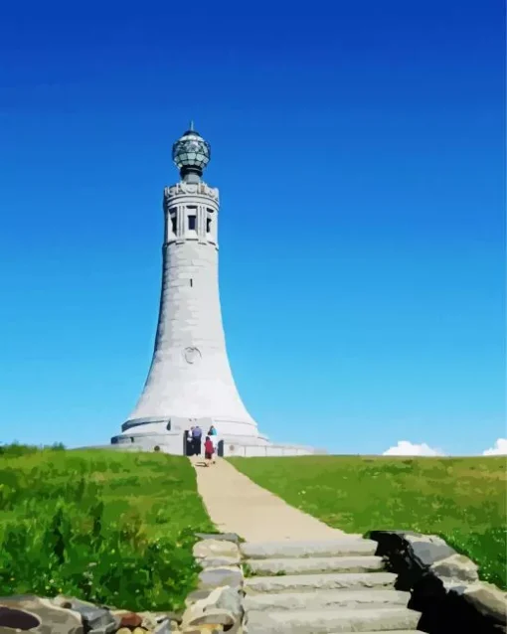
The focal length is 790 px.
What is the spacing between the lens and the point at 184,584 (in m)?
8.97

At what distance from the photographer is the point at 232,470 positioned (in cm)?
3008

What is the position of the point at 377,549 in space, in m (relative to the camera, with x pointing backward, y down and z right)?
(-11.29, 3.34, 1.78)

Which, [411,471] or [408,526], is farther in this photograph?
[411,471]

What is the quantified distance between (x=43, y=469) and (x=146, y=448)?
2386cm

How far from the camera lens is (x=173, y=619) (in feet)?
27.3

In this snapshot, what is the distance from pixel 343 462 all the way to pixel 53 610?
82.9ft

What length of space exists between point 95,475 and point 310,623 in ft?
54.7

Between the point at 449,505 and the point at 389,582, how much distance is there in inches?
336

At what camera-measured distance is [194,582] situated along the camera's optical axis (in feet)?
30.0

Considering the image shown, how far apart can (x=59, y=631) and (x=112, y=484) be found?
1528 centimetres

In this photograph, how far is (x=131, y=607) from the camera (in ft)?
27.5

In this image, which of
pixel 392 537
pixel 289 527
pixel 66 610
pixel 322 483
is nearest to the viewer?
pixel 66 610

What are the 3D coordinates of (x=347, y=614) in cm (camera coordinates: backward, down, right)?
(-937, 355, 112)

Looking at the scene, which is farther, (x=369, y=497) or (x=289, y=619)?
(x=369, y=497)

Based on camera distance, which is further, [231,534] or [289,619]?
[231,534]

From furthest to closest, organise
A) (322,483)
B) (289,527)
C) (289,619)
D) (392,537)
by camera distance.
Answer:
(322,483), (289,527), (392,537), (289,619)

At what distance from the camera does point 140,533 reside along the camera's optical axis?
33.5 feet

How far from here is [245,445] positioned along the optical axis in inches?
1945

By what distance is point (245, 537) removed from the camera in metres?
13.2

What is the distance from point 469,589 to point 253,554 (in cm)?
320

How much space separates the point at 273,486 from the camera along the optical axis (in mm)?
23359

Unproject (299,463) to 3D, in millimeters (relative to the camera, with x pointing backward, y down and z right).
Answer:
(-32344, 6039, 1904)
